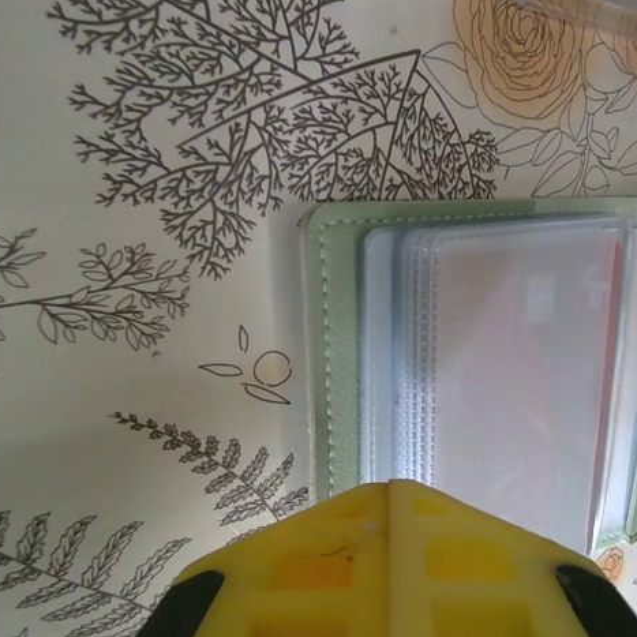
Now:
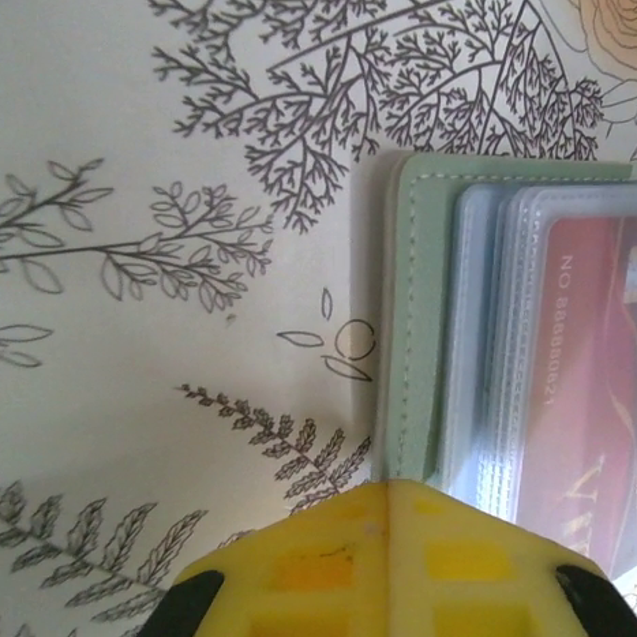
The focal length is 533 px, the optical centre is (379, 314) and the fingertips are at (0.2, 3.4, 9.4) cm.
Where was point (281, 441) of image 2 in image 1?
[209, 459]
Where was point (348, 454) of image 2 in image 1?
[273, 469]
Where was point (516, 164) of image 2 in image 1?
[418, 206]
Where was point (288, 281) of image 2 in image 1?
[206, 321]
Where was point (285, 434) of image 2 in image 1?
[212, 453]
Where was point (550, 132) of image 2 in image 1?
[447, 179]
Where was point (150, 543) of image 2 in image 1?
[92, 551]
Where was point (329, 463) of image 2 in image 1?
[255, 477]
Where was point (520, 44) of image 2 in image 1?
[411, 106]
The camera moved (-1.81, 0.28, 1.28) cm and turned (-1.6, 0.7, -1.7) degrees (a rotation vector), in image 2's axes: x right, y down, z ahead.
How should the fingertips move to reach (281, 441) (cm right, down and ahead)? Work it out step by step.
In image 1: (209, 459)
Lens distortion: small
With the camera's turn undone = (209, 459) rotated by (1.6, -0.7, 1.7) degrees = (199, 439)
Parallax in x = 199 - 281 = -82 px
Pixels from centre = 199 - 379 = -180 px
Depth = (focal length × move right - pixels from centre × move ahead) / parallax = (533 × (-1.81) - (-180) × 1.28) / (-82) = (-964.73 - (-230.4)) / (-82) = -734.33 / (-82) = 9.0 cm
Right of the camera = (x - centre x) × depth / focal length = (281 - 379) × 9.0 / 533 = -1.7 cm
Down from the camera = (y - centre y) × depth / focal length = (441 - 314) × 9.0 / 533 = 2.1 cm
From the fingertips = (right, down, depth) - fingertips = (-1.7, 2.1, 9.0) - (0.2, 3.4, 9.4) = (-1.9, -1.3, -0.4) cm
If I closed now, would that point be between the fingertips? maybe
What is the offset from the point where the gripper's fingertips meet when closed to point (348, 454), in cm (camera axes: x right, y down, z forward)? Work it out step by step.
In image 1: (273, 469)
Lens distortion: small
With the camera's turn undone = (273, 469) rotated by (1.6, -0.7, 1.7) degrees = (263, 450)
Parallax in x = 263 - 348 = -85 px
Pixels from centre = 263 - 379 = -116 px
Depth = (focal length × move right - pixels from centre × move ahead) / parallax = (533 × (-1.81) - (-116) × 1.28) / (-85) = (-964.73 - (-148.48)) / (-85) = -816.25 / (-85) = 9.6 cm
Right of the camera = (x - centre x) × depth / focal length = (348 - 379) × 9.6 / 533 = -0.6 cm
Down from the camera = (y - centre y) × depth / focal length = (454 - 314) × 9.6 / 533 = 2.5 cm
From the fingertips = (right, down, depth) - fingertips = (-0.6, 2.5, 9.6) - (0.2, 3.4, 9.4) = (-0.8, -0.9, 0.2) cm
If I closed now, would that point be between the fingertips? maybe
